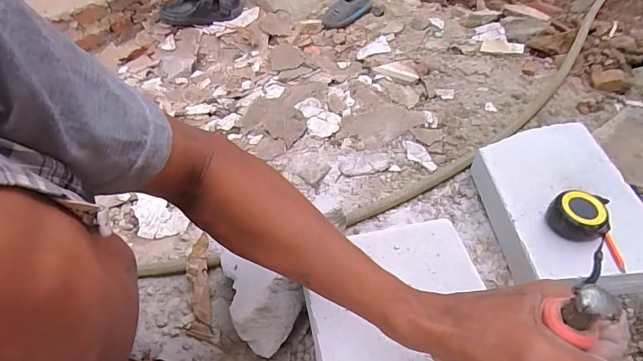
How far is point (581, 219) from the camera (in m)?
0.532
